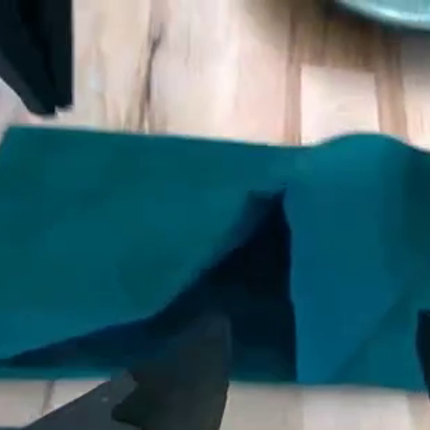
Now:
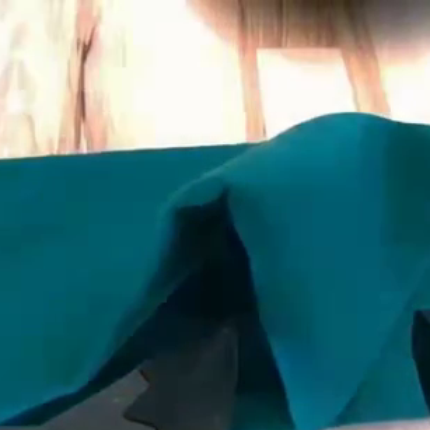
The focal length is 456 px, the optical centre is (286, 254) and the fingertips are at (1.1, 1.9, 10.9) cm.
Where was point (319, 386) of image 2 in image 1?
[321, 350]
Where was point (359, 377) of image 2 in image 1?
[353, 348]
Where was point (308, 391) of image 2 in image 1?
[315, 352]
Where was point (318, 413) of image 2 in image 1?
[319, 371]
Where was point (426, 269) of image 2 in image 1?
[417, 271]
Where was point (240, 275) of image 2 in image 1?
[278, 255]
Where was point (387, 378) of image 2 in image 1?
[375, 353]
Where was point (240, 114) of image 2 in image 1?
[280, 117]
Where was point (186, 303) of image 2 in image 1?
[229, 270]
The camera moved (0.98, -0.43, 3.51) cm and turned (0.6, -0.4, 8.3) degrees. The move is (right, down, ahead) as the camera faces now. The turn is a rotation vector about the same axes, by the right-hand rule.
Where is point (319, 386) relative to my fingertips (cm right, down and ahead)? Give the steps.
In image 1: (321, 350)
Lens distortion: small
With the camera's turn undone = (321, 350) rotated by (-0.6, 0.4, -8.3) degrees = (338, 349)
Parallax in y = 349 - 386 = -37 px
Pixels from centre = 349 - 254 = 95 px
Depth = (focal length * move down - pixels from centre * move ahead) / parallax = (456 * (-0.43) - 95 * 3.51) / (-37) = (-196.08 - 333.45) / (-37) = -529.53 / (-37) = 14.3 cm
Right of the camera = (x - centre x) * depth / focal length = (319 - 286) * 14.3 / 456 = 1.0 cm
Down from the camera = (y - centre y) * depth / focal length = (386 - 254) * 14.3 / 456 = 4.1 cm
Offset = (right, down, depth) - fingertips = (1.0, 4.1, 14.3) - (1.1, 1.9, 10.9) = (-0.1, 2.2, 3.4) cm
Would closing now pinch that exact spot? no
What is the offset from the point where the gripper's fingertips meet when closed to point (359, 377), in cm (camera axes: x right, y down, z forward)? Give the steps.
In image 1: (353, 348)
Lens distortion: small
With the camera's turn undone = (353, 348) rotated by (-0.6, 0.4, -8.3) degrees = (370, 342)
Parallax in y = 342 - 377 = -35 px
Pixels from centre = 342 - 254 = 88 px
Depth = (focal length * move down - pixels from centre * move ahead) / parallax = (456 * (-0.43) - 88 * 3.51) / (-35) = (-196.08 - 308.88) / (-35) = -504.96 / (-35) = 14.4 cm
Right of the camera = (x - centre x) * depth / focal length = (359 - 286) * 14.4 / 456 = 2.3 cm
Down from the camera = (y - centre y) * depth / focal length = (377 - 254) * 14.4 / 456 = 3.9 cm
Offset = (right, down, depth) - fingertips = (2.3, 3.9, 14.4) - (1.1, 1.9, 10.9) = (1.2, 2.0, 3.5) cm
Would closing now pinch that exact spot? no
